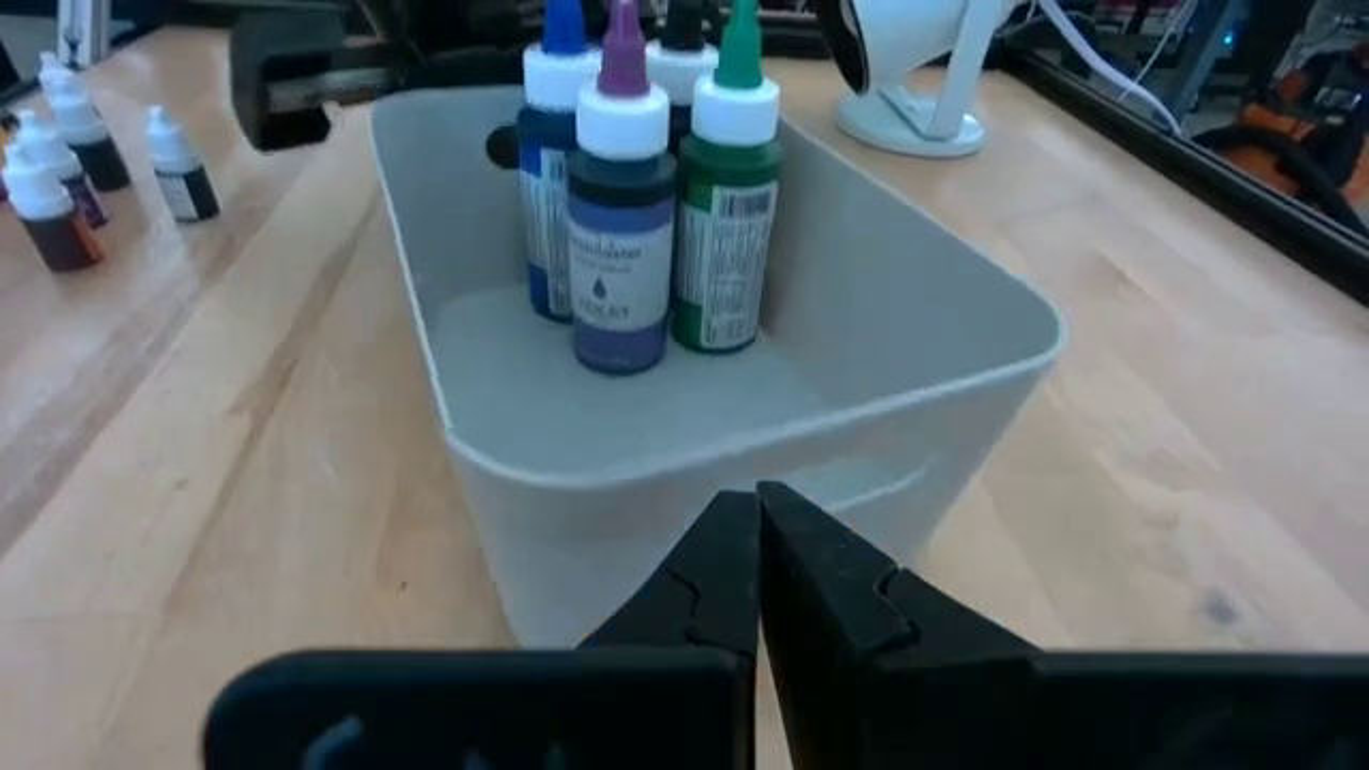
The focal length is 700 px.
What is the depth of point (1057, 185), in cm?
43.7
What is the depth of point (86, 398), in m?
0.226
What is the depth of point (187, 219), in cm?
31.7
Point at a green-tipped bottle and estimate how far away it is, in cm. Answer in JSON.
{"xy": [730, 148], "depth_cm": 22.2}
